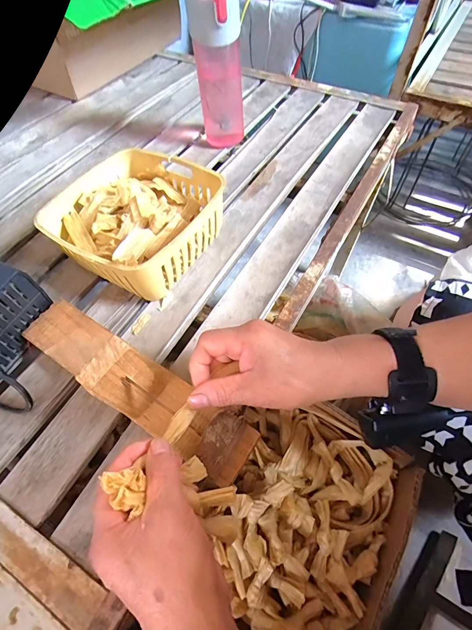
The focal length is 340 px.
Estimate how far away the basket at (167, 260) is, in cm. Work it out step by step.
Edge pixels: (185, 160), (90, 272)
True size ≈ 19.0 cm
Size in pixels = √((185 - 90)² + (272 - 160)²) = 147 px
Distance from the camera = focal length · true size / size in pixels = 340 · 19.0 / 147 = 43.9 cm
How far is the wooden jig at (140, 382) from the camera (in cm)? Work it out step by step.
Edge pixels: (40, 315), (245, 463)
True size ≈ 23.0 cm
Size in pixels = √((245 - 40)² + (463 - 315)²) = 253 px
Distance from the camera = focal length · true size / size in pixels = 340 · 23.0 / 253 = 30.9 cm
